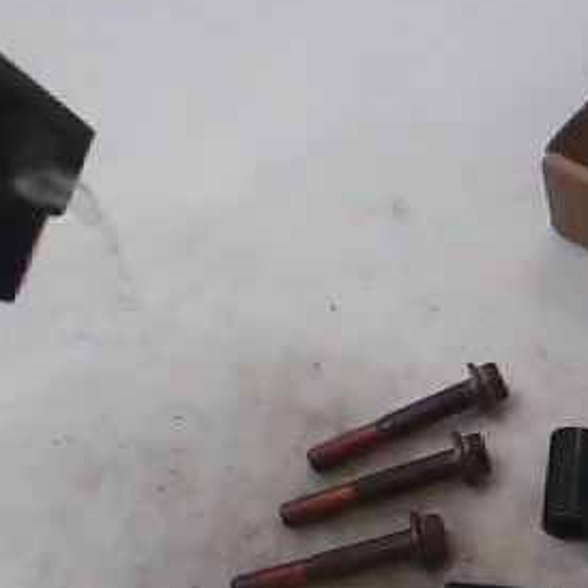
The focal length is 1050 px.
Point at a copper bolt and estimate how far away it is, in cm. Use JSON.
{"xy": [423, 544], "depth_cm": 34.2}
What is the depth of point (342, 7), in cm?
51.9
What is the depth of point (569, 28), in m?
0.475
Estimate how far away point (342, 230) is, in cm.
43.9
